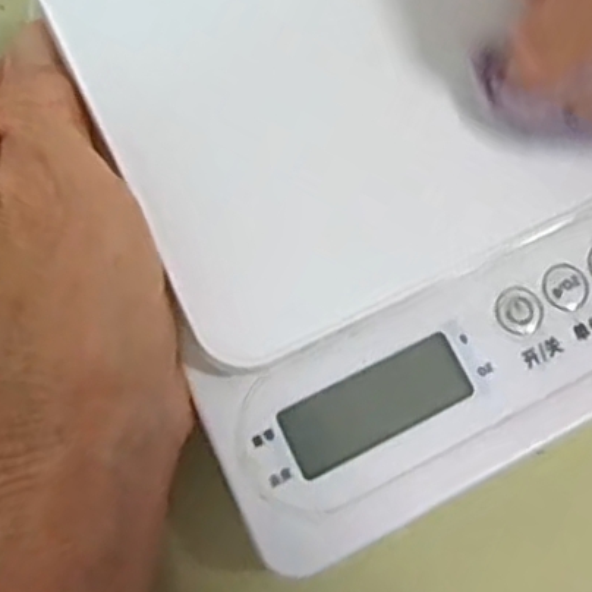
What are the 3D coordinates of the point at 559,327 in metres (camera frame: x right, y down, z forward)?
(0.069, 0.008, 0.238)

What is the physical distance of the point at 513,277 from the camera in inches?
9.46

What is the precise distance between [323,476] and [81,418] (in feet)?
0.20

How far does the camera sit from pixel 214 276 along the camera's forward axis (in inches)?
8.55

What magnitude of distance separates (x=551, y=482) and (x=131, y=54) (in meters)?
0.16

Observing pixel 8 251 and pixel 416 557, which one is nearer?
pixel 8 251

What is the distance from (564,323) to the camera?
238 mm

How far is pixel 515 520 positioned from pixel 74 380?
0.410 feet

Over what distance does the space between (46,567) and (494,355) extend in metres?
0.12

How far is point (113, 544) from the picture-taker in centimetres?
20.1

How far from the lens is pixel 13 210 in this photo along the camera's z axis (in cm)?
20.2

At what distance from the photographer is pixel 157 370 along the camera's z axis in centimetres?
20.5

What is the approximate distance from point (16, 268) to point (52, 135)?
3.4 centimetres

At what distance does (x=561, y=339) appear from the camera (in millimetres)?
237

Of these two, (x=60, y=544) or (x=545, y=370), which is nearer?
(x=60, y=544)

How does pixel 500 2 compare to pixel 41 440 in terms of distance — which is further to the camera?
pixel 500 2

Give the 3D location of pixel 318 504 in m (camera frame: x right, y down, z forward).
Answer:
(0.006, 0.048, 0.223)

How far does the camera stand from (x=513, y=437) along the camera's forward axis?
231mm

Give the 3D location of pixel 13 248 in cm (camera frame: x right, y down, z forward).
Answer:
(-6.0, -1.1, 20.2)

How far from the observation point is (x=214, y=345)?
0.21 m
